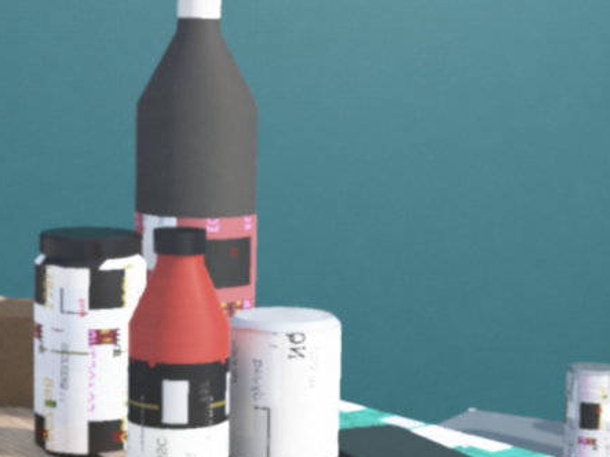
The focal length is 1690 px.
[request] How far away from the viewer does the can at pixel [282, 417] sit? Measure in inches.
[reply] 38.2 inches
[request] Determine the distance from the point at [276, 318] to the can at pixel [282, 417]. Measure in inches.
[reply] 2.3 inches
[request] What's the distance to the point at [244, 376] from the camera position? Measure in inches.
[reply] 38.4 inches
